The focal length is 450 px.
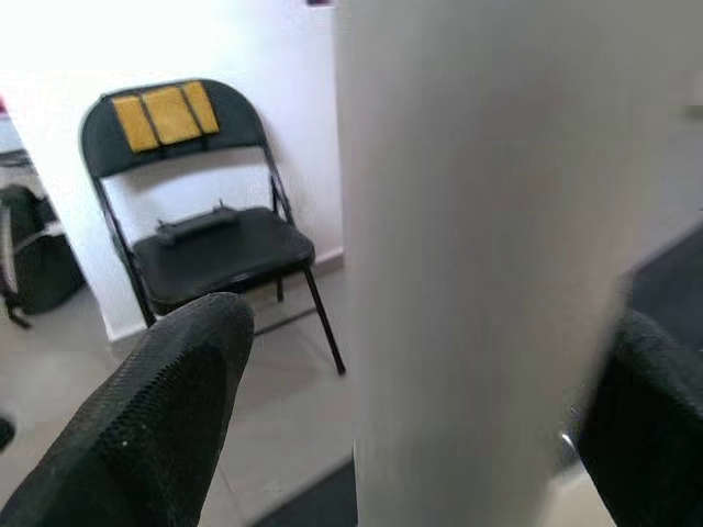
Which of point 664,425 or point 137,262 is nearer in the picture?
point 664,425

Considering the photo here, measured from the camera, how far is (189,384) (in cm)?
7.0

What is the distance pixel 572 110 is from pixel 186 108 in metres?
1.14

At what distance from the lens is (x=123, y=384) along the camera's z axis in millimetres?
65

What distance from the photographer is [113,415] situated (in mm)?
60

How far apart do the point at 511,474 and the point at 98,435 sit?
0.196ft

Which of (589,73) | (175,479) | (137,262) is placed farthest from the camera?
(137,262)

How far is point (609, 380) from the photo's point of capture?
0.232ft

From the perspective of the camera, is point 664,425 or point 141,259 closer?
point 664,425

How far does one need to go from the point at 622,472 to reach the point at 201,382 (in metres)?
0.07

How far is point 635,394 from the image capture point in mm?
67

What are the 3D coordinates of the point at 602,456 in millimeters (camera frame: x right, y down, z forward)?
(42, 33, 74)

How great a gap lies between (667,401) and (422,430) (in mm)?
34

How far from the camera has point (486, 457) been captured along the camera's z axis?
2.64 inches

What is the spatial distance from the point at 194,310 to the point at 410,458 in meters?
0.05

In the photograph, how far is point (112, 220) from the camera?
101.0cm

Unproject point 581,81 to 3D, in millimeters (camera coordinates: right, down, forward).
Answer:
(23, -18, 45)

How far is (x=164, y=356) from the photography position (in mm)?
69

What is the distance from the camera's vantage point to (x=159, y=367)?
67 millimetres

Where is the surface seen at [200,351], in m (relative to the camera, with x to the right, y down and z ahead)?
(-0.025, 0.015, 0.073)

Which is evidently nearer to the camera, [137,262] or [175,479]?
[175,479]

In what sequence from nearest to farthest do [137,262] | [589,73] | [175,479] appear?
[589,73]
[175,479]
[137,262]

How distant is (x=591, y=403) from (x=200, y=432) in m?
0.07
